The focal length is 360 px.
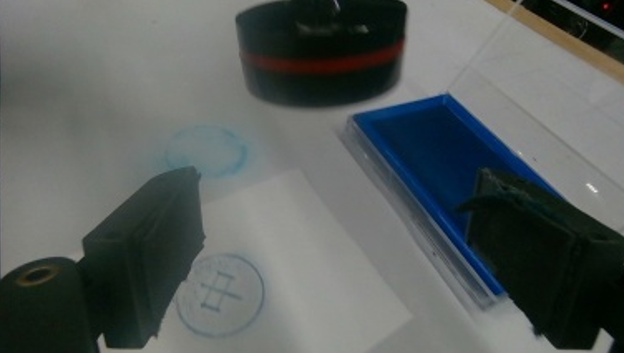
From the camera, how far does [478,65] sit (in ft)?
1.114

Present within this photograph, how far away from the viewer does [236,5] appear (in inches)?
13.78

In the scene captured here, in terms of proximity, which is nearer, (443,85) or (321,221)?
(321,221)

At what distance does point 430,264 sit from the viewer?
0.622 ft

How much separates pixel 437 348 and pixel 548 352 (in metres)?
0.054

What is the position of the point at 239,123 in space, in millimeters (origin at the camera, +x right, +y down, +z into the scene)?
(-48, -35, 241)

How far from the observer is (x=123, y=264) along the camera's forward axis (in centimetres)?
6.3

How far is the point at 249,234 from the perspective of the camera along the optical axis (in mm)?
187

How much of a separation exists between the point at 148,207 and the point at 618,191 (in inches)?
11.77

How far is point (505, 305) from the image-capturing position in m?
0.180

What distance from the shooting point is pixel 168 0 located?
1.114 ft

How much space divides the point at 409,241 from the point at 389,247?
0.013 metres

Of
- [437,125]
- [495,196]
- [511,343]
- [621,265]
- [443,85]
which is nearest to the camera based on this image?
[621,265]

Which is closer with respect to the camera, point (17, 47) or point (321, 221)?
point (321, 221)

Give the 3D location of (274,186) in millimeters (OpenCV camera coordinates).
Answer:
(-22, 6, 210)

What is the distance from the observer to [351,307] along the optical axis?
169 mm

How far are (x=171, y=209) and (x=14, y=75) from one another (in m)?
0.253

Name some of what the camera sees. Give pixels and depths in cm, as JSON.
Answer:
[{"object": "paper", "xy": [287, 294], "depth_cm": 16.9}]
